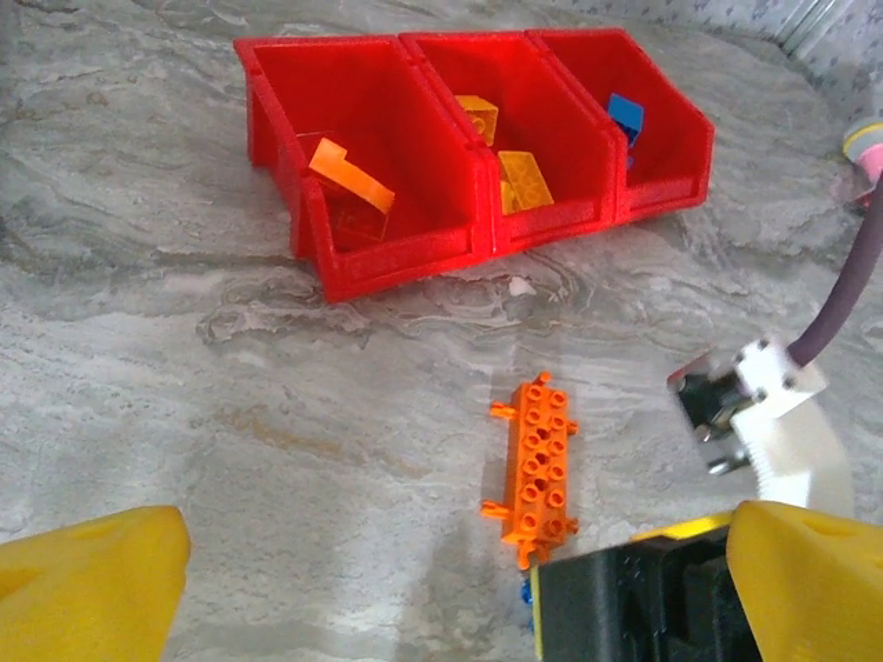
the orange lego at <538, 524> distance (gripper tips): 22.6 cm
